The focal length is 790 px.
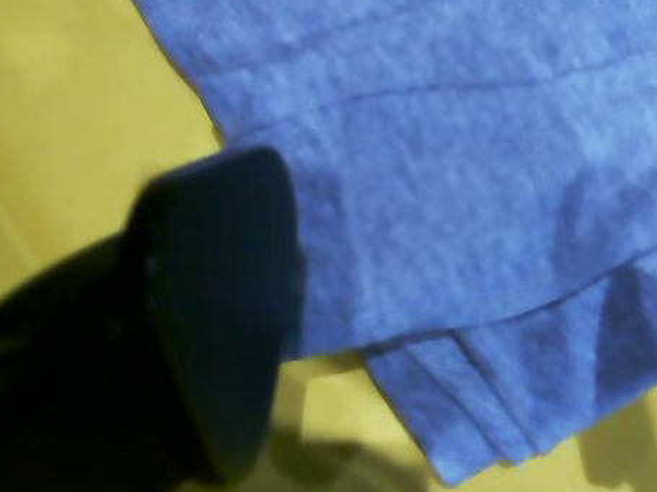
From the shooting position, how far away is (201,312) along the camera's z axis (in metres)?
0.088

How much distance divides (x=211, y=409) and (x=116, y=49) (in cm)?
13.1

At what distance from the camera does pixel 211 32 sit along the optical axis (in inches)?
7.55

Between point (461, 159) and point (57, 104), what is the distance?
9.2 cm

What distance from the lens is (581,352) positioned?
0.169m

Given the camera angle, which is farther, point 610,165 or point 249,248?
point 610,165

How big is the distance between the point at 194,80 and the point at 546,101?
8.0 cm

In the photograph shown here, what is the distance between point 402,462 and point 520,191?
6.6 centimetres

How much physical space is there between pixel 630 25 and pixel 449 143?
53mm

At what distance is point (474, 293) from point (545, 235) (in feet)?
0.069

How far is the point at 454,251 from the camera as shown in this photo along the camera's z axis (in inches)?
6.87

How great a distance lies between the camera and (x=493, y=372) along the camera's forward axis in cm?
16.9

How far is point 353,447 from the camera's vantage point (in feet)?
0.569

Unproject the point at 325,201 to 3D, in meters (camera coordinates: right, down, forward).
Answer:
(0.000, -0.010, 0.180)

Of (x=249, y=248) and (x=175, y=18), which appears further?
(x=175, y=18)

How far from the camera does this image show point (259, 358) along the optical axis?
100 millimetres

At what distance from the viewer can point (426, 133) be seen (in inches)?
7.07

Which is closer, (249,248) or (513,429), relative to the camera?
(249,248)

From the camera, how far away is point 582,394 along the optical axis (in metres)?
0.167

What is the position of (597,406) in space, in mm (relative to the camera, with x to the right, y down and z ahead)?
(59, 36, 166)

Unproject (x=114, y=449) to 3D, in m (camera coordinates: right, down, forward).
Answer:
(-0.019, 0.019, 0.082)
